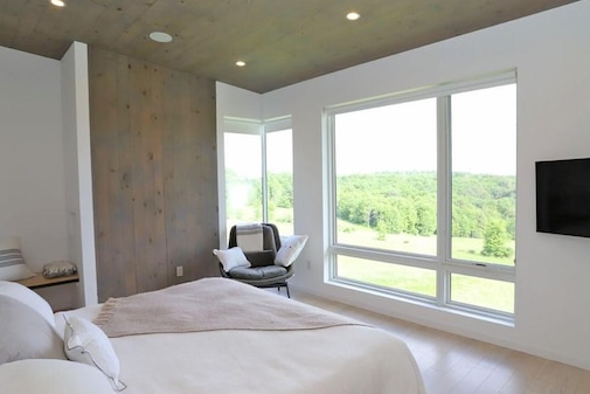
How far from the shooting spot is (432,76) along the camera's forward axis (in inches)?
134

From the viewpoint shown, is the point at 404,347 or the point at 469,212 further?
the point at 469,212

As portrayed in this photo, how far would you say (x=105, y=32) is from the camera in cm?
319

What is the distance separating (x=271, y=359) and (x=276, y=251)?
285 centimetres

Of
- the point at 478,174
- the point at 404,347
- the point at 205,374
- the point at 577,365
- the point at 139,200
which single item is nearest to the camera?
the point at 205,374

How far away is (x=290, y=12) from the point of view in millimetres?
2794

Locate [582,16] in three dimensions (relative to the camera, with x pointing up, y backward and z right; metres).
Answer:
(1.28, -2.60, 2.06)

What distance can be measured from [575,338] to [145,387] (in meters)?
3.00

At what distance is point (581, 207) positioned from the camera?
8.24ft

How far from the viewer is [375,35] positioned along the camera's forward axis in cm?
322

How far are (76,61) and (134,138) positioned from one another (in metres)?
0.86

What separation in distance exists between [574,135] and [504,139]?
0.52 meters

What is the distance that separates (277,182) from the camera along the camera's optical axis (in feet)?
16.8

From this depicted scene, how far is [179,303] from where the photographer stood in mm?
2326

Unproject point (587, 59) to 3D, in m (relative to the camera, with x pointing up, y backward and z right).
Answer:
(0.98, -2.59, 2.09)

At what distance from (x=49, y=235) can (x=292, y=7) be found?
336 cm

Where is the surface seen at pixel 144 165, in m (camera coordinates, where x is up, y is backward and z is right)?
(0.34, -3.93, -1.65)

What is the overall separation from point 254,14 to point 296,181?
2263mm

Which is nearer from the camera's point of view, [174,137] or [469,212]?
[469,212]

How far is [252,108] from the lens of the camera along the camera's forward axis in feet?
16.6

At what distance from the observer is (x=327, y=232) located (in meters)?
4.47

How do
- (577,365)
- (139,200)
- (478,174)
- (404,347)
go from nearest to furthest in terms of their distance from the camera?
(404,347) → (577,365) → (478,174) → (139,200)
